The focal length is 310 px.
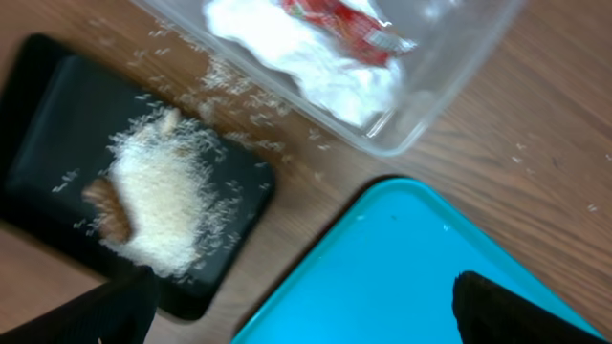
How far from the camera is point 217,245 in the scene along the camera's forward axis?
0.34 meters

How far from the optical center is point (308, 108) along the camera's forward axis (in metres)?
0.31

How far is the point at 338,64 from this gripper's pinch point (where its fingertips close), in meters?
0.22

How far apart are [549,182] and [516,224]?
5.3 centimetres

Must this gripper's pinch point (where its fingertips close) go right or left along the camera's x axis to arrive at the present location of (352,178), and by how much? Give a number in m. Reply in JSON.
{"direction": "right", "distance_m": 0.047}

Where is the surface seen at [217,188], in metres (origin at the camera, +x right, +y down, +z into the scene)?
(-0.096, 0.016, 0.327)

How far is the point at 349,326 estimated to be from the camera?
1.116ft

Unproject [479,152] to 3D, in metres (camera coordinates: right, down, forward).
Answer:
(0.176, -0.022, 0.318)

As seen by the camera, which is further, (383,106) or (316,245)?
(316,245)

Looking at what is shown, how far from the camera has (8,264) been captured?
1.128 feet

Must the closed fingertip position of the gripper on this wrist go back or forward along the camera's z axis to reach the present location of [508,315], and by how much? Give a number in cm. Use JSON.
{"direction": "back", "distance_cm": 2.5}

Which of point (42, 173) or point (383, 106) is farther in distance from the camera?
point (42, 173)

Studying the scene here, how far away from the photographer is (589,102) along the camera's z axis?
30.9cm

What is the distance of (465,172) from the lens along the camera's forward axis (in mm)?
321

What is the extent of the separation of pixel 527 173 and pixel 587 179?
0.204 feet

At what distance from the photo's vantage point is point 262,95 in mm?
317

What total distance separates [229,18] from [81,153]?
0.21 metres

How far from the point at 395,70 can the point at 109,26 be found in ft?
0.94

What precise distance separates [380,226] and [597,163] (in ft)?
0.76

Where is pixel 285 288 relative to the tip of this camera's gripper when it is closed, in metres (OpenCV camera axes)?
(-0.024, 0.088, 0.236)

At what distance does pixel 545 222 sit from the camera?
0.32 meters

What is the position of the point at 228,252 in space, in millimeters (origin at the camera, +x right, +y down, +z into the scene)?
(-87, 85, 336)

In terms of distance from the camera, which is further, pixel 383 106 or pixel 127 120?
pixel 127 120

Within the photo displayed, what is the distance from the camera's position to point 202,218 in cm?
33.1

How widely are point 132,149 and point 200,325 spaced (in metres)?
0.21
